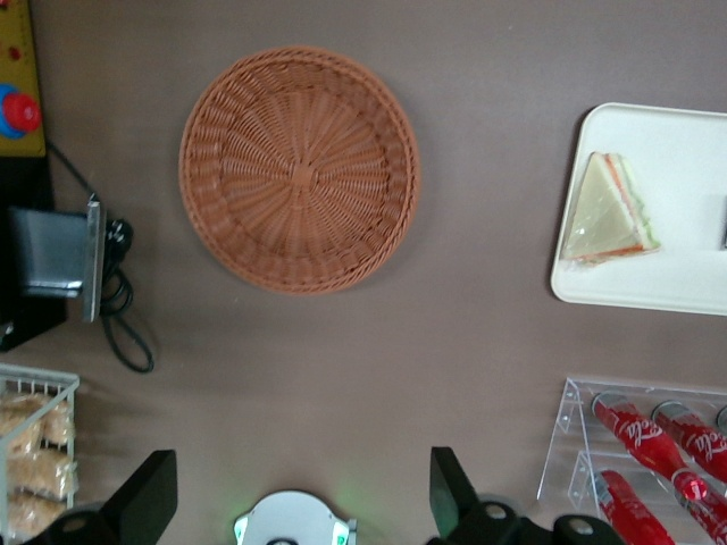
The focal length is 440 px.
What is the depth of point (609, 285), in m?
0.623
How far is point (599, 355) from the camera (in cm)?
65.4
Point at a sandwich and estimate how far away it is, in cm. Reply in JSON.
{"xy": [610, 211], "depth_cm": 58.1}
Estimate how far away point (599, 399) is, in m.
0.667
